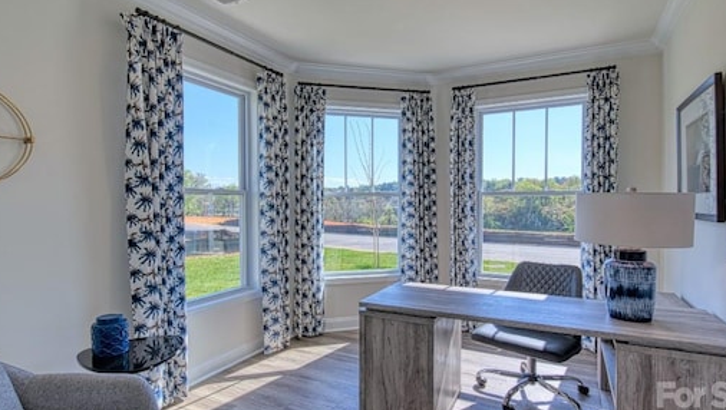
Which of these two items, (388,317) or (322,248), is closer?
(388,317)

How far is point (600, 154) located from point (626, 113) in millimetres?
435

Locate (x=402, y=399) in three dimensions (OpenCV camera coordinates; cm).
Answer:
(22, 111, 248)

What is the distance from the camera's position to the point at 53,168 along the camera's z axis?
229cm

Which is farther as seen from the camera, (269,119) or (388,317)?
(269,119)

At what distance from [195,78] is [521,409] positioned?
331 centimetres

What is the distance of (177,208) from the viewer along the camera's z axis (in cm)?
292

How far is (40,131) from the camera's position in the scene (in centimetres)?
223

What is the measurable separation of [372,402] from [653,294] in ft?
5.18

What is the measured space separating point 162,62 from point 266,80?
1.15 m

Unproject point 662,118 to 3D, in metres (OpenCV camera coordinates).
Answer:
(2.51, -0.73, 3.76)

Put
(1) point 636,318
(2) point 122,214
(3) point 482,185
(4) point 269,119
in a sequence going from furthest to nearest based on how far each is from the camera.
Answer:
(3) point 482,185 > (4) point 269,119 > (2) point 122,214 > (1) point 636,318

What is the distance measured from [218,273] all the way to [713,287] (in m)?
3.29

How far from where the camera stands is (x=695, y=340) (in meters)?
1.87

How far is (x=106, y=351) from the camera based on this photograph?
6.83 feet

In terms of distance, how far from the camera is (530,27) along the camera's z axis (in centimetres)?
343

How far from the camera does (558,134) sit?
14.0 feet

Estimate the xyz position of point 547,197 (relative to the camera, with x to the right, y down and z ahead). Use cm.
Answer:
(179, -8, 432)

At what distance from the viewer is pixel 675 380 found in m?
1.88

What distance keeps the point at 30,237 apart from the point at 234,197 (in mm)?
1736

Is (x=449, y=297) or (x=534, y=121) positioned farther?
(x=534, y=121)

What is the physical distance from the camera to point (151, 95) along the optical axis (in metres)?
2.69

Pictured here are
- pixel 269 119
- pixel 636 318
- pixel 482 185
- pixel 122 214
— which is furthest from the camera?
pixel 482 185
